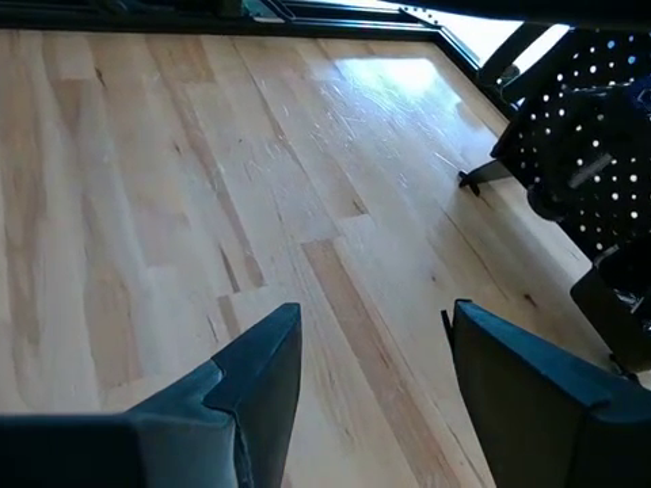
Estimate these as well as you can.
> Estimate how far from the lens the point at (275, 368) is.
78 mm.
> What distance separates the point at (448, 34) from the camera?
753 mm.
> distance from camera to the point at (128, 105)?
463 mm.
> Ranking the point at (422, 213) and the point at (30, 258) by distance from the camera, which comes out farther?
The point at (422, 213).
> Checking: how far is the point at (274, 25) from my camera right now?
615 mm.
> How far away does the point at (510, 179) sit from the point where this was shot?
551 mm.
